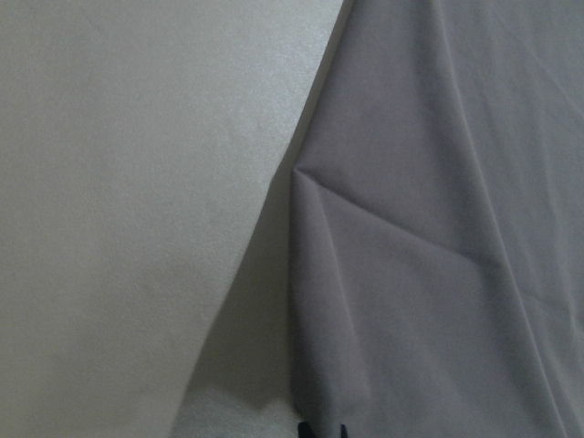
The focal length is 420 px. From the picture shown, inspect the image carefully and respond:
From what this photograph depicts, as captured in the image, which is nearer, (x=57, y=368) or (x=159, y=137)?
(x=57, y=368)

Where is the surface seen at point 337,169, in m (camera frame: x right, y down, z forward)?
(0.021, -0.024, 0.196)

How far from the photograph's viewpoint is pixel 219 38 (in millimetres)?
171

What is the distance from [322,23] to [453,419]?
0.697ft

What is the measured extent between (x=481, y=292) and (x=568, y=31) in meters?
0.231

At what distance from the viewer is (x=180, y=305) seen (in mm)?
155

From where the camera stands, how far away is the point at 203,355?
0.520ft

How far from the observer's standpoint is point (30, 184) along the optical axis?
133 millimetres

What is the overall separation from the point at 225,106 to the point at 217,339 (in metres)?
0.092

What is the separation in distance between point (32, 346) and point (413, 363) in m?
0.166

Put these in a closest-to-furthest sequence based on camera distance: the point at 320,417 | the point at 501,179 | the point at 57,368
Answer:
the point at 57,368 < the point at 320,417 < the point at 501,179

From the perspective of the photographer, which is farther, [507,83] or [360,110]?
[507,83]

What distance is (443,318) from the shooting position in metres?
0.228

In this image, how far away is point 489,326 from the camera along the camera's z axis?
0.811 ft

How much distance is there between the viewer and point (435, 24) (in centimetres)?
23.7

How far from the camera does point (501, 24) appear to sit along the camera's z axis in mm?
278

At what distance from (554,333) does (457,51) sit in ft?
0.645

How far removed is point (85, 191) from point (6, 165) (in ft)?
0.076

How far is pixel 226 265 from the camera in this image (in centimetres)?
16.6

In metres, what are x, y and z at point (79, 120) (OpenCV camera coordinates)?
(-0.071, -0.034, 0.142)

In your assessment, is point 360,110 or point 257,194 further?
point 360,110

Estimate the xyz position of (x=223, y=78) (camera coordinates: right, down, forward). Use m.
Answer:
(-0.028, -0.057, 0.171)

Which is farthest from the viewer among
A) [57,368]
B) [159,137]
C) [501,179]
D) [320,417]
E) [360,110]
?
[501,179]
